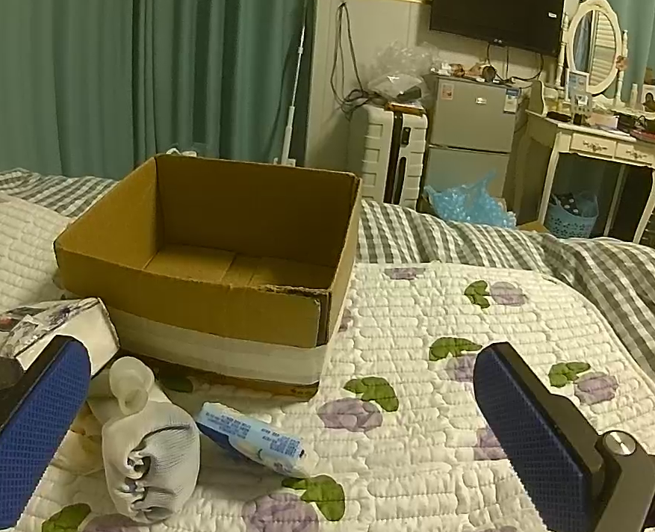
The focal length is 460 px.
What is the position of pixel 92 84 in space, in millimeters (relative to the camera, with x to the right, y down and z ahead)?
(-969, -735, 1627)

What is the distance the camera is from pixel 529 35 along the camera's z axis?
1.94 meters

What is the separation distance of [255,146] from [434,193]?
3.151ft

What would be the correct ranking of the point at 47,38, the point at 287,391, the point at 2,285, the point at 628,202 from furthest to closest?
the point at 628,202, the point at 47,38, the point at 2,285, the point at 287,391

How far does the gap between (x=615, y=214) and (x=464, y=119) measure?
3.817 ft

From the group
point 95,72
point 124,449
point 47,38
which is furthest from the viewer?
point 95,72

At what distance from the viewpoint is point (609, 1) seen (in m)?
1.79

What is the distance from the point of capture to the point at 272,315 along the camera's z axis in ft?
0.98

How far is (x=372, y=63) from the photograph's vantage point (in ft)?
6.79

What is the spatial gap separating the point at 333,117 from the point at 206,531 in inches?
84.67

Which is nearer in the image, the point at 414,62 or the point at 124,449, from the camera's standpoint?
the point at 124,449

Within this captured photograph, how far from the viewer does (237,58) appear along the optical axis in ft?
6.70

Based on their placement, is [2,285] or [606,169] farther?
[606,169]

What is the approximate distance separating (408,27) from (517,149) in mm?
794

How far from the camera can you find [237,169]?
1.450 ft

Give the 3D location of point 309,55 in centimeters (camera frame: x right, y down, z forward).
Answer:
(-7.4, -100.9, 206.5)

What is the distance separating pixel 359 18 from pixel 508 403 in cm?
223.7

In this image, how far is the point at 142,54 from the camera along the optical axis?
1945 millimetres

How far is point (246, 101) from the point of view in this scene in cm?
216.6

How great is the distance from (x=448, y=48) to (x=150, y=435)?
87.94 inches

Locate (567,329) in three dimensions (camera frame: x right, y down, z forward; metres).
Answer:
(0.240, 0.069, 0.417)

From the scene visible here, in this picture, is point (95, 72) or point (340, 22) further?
point (340, 22)

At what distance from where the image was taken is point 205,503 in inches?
10.23
